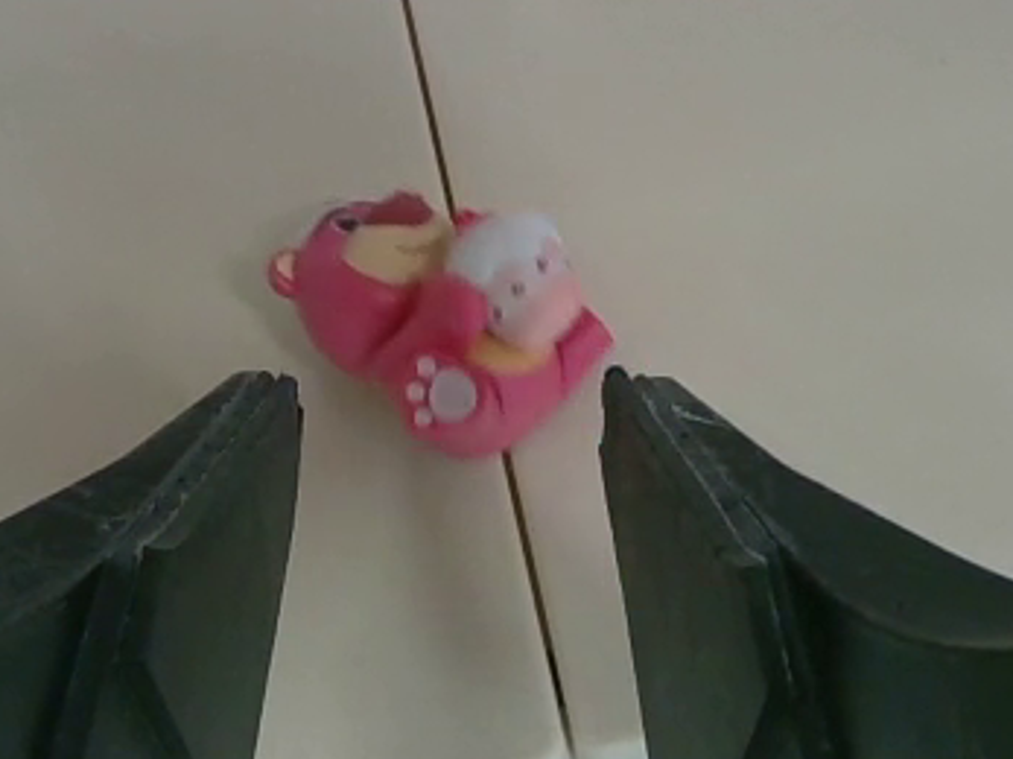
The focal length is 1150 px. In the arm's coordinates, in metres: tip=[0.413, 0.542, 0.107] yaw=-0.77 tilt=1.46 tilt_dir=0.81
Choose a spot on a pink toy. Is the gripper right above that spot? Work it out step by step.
Pink toy: pixel (468, 316)
Where the gripper would land: (487, 539)
Offset right in the picture ~ 0.000 m
Offset up in the picture ~ 0.024 m
Picture right, in the arm's axes = (cos(yaw), sin(yaw)) = (cos(-0.77), sin(-0.77)) = (0.718, -0.696)
Picture up, in the arm's axes = (-sin(yaw), cos(yaw)) = (0.696, 0.718)
Move = offset right * picture right + offset up * picture up = 0.000 * (0.718, -0.696) + 0.024 * (0.696, 0.718) = (0.017, 0.017) m
Target = tip + move = (0.413, 0.542) + (0.017, 0.017) = (0.430, 0.559) m
Distance to move = sqrt(0.017**2 + 0.017**2) = 0.024 m
Lined up (within 0.02 m)? 0.024 >= 0.02, so no
